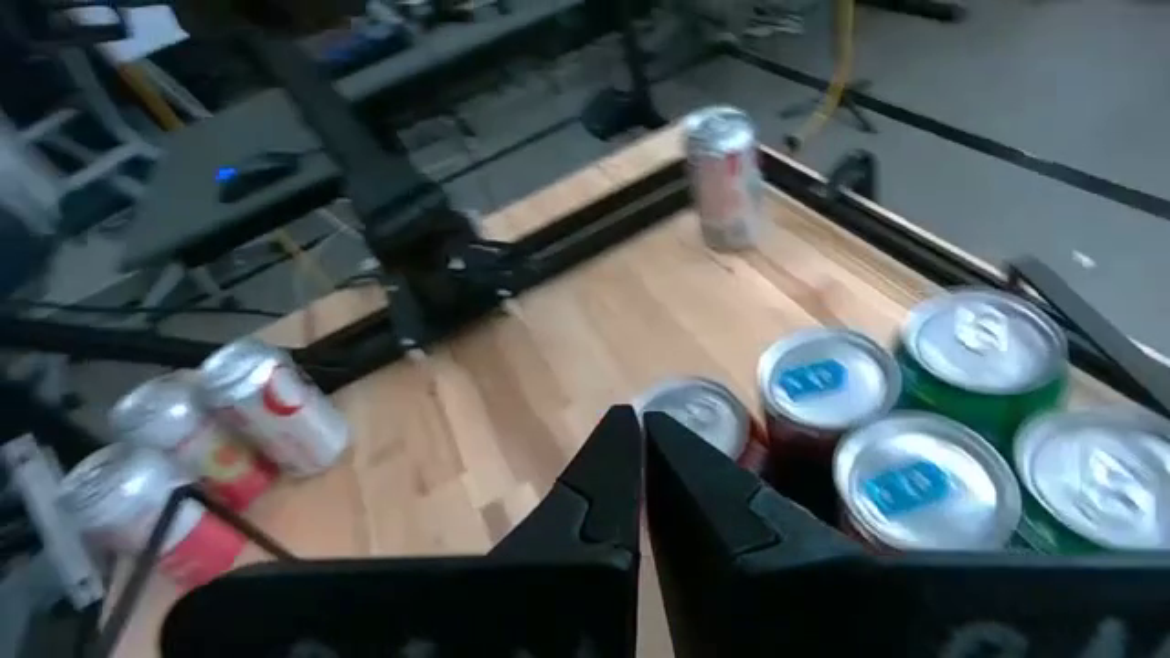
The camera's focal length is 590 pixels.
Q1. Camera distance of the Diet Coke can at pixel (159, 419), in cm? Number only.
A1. 44.6

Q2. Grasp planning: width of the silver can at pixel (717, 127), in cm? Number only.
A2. 6.4

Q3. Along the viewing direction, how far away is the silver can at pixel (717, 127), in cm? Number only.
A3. 52.2

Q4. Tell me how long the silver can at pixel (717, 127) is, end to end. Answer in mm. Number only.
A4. 134

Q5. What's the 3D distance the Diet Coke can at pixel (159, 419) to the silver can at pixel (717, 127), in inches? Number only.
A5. 20.1

